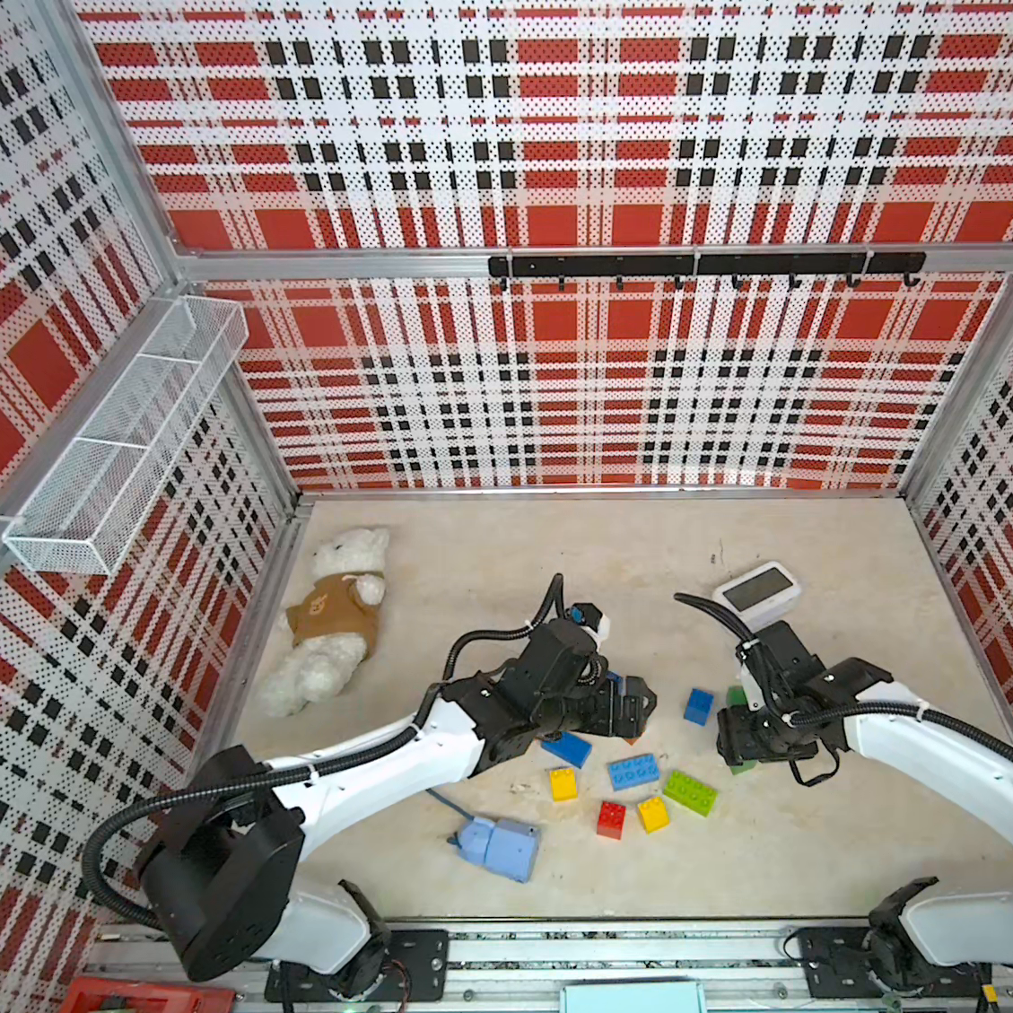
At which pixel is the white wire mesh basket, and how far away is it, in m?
(80, 519), 0.694 m
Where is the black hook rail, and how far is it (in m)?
(851, 266), 0.903 m
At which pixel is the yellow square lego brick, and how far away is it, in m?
(563, 782), 0.867 m
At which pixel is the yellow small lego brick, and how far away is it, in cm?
(652, 812), 84.8 cm
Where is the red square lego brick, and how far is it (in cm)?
(612, 818), 82.1 cm
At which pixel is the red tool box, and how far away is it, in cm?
(92, 1012), 66.4 cm
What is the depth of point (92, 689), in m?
0.772
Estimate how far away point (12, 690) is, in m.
0.663
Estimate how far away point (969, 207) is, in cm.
88.1
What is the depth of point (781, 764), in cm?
74.9
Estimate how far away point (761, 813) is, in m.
0.864
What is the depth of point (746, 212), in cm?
88.3
